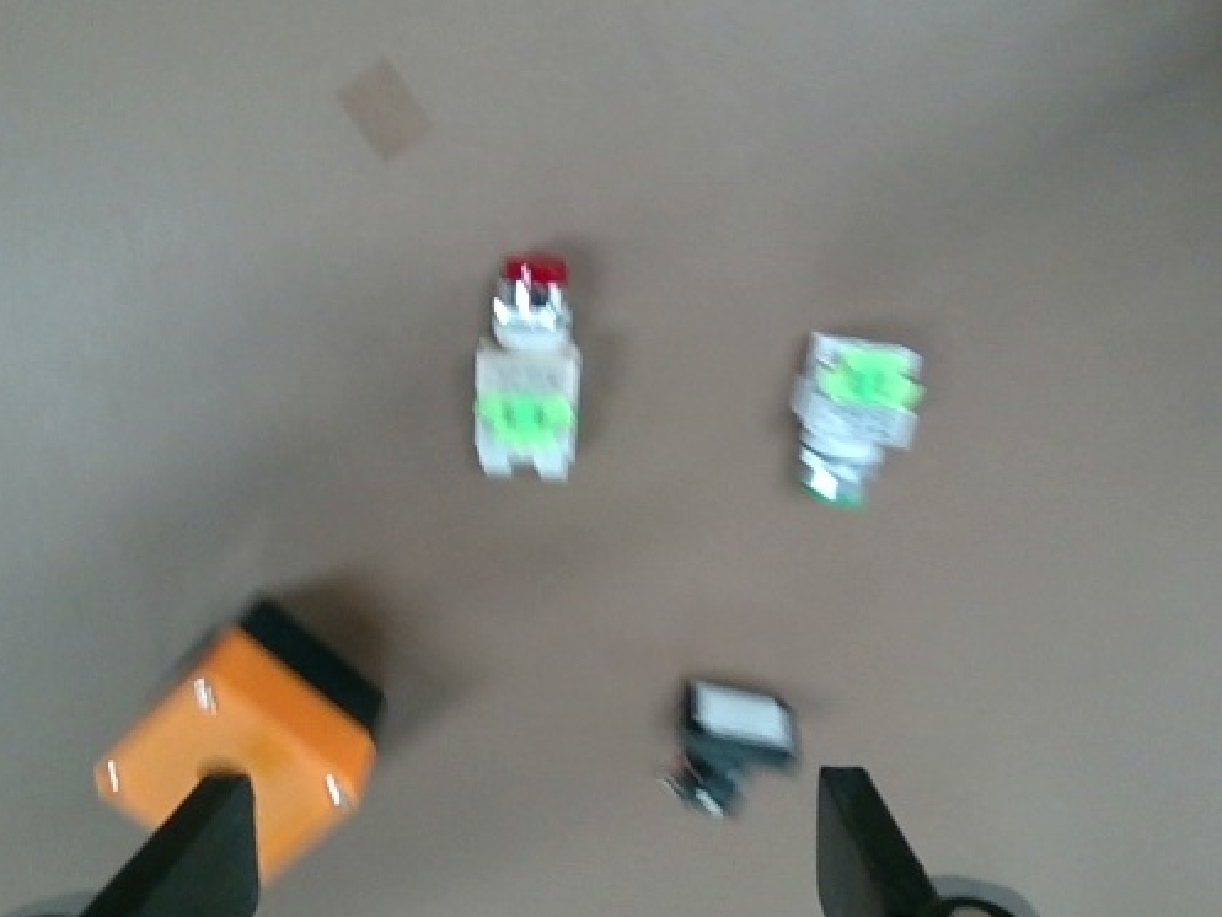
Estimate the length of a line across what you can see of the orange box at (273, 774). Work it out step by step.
Physical size ≈ 8.2 cm
Opposite edges: (180, 684), (330, 830)
Size in the image = √((330 - 180)² + (830 - 684)²) = 209 px
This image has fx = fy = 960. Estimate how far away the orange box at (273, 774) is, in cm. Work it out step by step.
Depth = focal length · physical size / size in the image = 960 · 8.2 / 209 = 37.7 cm
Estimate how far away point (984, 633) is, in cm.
42.4
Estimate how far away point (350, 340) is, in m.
0.371
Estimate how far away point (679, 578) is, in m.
0.411
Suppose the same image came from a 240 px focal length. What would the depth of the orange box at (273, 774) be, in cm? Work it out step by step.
Depth = focal length · physical size / size in the image = 240 · 8.2 / 209 = 9.4 cm
